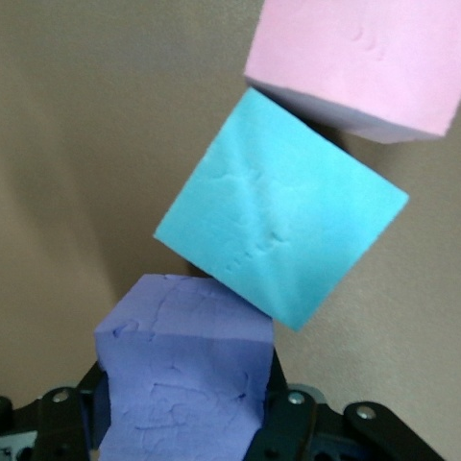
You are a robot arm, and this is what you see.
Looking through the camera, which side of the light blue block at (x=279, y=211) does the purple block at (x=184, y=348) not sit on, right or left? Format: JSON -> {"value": "right"}
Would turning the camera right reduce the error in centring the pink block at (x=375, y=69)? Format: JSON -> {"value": "yes"}
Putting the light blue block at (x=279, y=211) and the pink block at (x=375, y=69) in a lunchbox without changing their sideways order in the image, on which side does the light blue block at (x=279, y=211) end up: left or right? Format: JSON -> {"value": "left"}
